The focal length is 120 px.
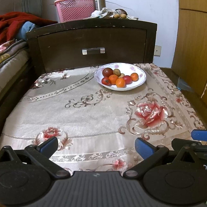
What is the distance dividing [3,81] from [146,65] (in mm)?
564

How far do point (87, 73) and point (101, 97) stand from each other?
6.26 inches

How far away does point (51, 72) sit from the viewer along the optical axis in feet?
1.560

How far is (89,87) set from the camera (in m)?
0.398

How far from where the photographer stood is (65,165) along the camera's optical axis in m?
0.203

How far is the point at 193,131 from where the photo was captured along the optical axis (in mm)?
154

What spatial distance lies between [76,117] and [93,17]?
0.409m

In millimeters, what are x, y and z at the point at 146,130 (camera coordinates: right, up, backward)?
(102, -63, -262)

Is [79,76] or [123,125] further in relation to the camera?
[79,76]

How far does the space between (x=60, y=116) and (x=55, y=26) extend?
339 millimetres

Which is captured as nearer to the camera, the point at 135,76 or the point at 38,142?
the point at 38,142

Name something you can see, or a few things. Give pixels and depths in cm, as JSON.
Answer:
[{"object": "white floral plate", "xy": [140, 72], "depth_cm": 41.1}, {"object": "dark plum", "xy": [107, 72], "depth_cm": 39.6}, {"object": "pink basket", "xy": [74, 10], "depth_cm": 46.8}]

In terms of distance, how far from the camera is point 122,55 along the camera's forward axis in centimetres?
47.0

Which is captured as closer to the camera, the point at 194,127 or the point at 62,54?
the point at 194,127

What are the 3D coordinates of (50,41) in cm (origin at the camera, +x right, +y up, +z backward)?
(-20.5, 25.1, -39.4)

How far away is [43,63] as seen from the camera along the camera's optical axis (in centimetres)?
44.6

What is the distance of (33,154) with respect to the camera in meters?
0.072

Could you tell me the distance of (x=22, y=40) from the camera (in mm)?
369
